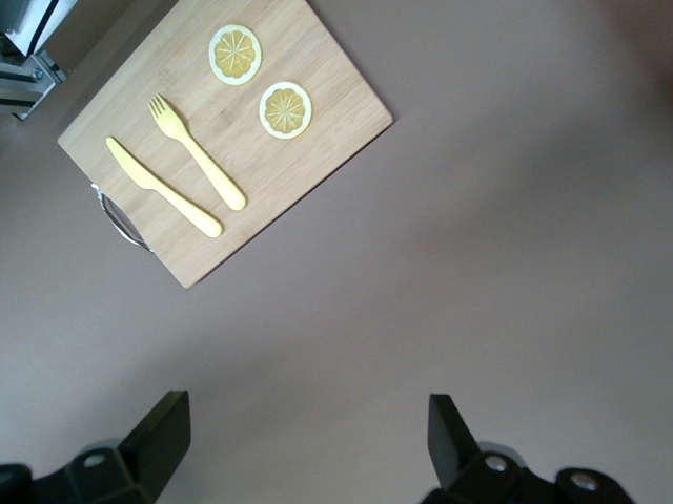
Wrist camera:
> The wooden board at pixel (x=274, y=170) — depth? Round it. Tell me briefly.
Its depth is about 0.47 m.
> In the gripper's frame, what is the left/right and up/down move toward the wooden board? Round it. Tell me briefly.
Translate 0.06 m left and 0.12 m up.
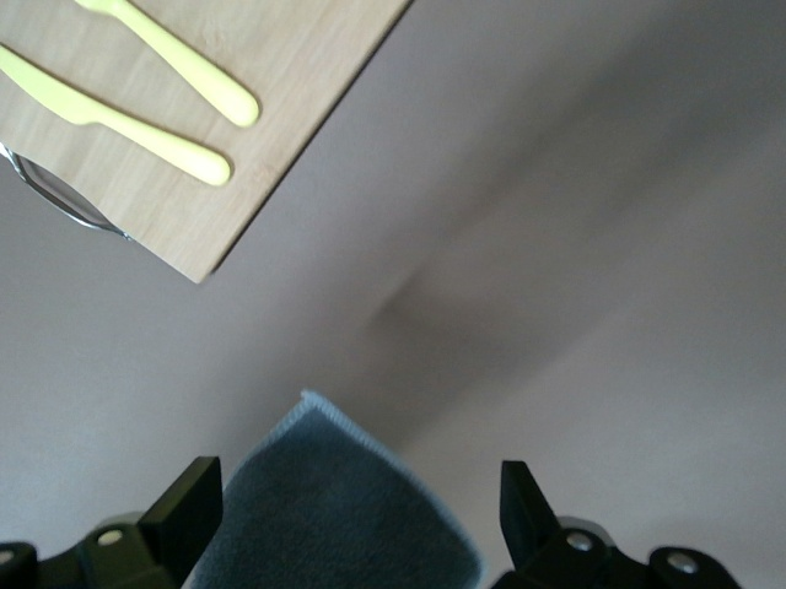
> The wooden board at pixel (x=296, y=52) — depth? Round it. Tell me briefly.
Its depth is about 0.30 m.
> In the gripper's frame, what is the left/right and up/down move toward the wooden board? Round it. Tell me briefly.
Translate 0.05 m left and 0.20 m up.
